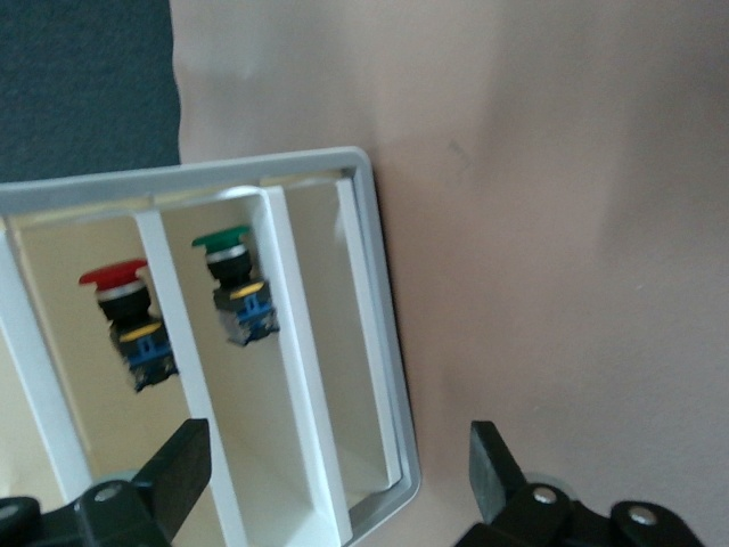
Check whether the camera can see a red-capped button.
Yep

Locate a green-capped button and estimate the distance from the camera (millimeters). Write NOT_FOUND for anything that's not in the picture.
x=234, y=279, 295mm

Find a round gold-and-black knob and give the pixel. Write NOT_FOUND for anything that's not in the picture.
NOT_FOUND

